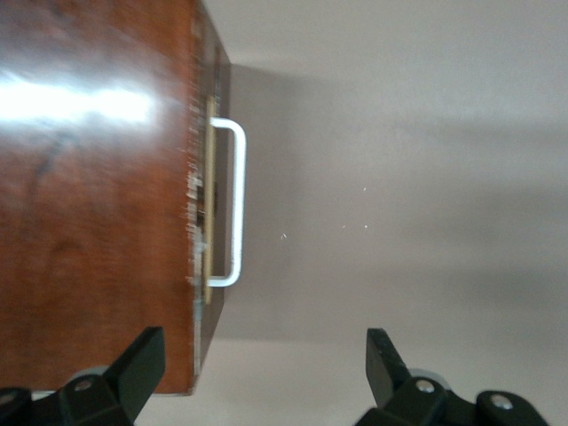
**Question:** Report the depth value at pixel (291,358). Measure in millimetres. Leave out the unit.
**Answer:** 536

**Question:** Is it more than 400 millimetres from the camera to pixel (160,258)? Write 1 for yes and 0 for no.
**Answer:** 0

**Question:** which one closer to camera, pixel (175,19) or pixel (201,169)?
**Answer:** pixel (175,19)

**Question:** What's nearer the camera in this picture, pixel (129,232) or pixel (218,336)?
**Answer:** pixel (129,232)

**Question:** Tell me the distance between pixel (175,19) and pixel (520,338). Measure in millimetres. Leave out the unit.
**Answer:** 636

